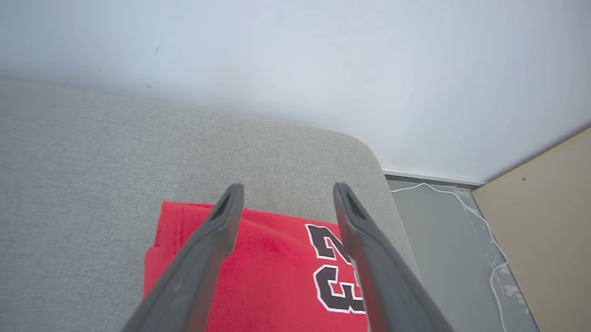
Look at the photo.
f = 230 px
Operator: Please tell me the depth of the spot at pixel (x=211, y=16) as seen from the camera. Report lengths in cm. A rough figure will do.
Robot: 37 cm.
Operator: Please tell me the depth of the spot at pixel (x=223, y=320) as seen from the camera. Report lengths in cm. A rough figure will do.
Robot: 18 cm.
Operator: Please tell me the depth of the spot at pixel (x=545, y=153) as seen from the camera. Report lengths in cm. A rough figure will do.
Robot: 74 cm.
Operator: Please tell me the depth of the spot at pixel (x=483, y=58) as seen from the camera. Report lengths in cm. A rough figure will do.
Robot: 48 cm.
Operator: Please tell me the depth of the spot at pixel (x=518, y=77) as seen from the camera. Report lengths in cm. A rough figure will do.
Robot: 53 cm.
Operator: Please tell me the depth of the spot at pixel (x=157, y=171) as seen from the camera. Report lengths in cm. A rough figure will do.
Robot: 27 cm.
